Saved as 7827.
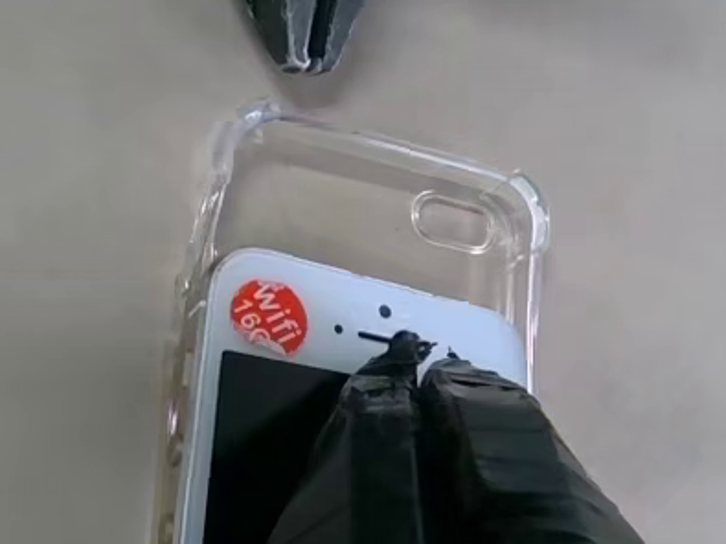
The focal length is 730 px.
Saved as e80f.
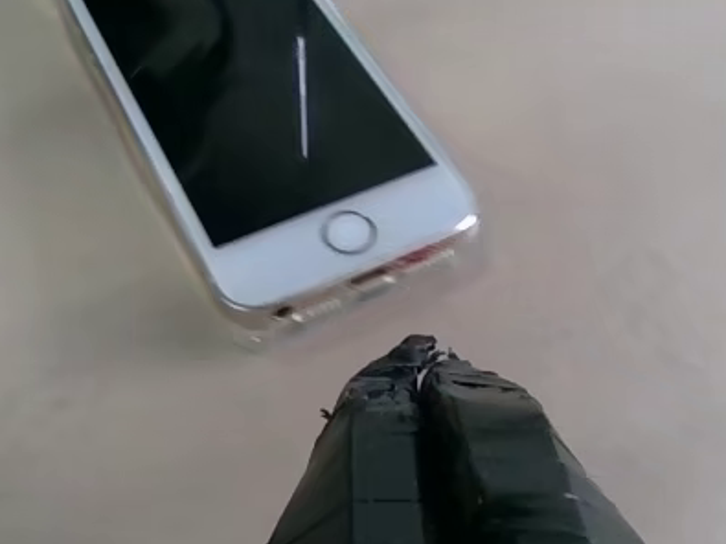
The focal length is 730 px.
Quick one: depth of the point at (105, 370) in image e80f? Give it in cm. 13.9 cm
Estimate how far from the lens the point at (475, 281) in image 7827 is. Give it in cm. 12.2 cm
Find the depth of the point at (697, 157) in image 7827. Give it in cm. 14.8 cm
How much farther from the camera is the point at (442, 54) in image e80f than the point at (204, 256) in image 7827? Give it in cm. 8.5 cm
